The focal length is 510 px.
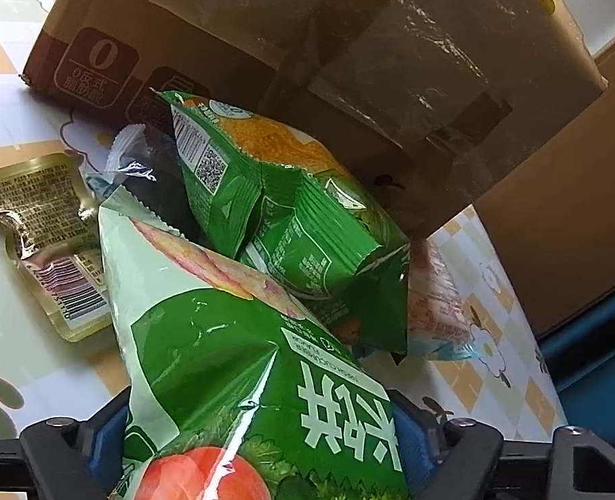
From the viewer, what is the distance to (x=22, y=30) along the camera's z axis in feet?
0.844

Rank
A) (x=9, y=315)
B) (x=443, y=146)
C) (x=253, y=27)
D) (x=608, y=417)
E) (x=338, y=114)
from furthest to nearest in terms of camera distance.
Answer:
1. (x=608, y=417)
2. (x=443, y=146)
3. (x=338, y=114)
4. (x=253, y=27)
5. (x=9, y=315)

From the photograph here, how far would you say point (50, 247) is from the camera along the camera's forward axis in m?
0.184

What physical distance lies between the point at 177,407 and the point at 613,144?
2.487 feet

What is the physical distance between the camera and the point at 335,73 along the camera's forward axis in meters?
0.249

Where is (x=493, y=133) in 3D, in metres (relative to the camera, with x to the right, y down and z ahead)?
(0.116, -0.072, 0.296)

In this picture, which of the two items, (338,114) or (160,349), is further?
(338,114)

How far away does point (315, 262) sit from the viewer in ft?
0.587

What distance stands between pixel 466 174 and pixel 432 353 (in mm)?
119

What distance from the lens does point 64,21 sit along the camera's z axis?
0.680ft

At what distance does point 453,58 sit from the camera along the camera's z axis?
25.1 centimetres

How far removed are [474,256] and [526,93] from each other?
31.5 cm

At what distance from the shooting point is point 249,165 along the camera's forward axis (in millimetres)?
187

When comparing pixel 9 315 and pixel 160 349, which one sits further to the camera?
pixel 9 315

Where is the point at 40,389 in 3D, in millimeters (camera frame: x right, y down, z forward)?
(-92, 48, 153)

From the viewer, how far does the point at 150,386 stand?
0.104 metres

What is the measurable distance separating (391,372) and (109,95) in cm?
23.1

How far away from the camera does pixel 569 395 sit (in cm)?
61.8

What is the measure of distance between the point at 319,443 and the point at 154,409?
0.118 feet

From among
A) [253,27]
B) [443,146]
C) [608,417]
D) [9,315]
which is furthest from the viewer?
[608,417]

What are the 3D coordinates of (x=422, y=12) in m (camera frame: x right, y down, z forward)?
(0.059, -0.118, 0.229)

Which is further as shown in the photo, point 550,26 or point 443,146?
point 443,146
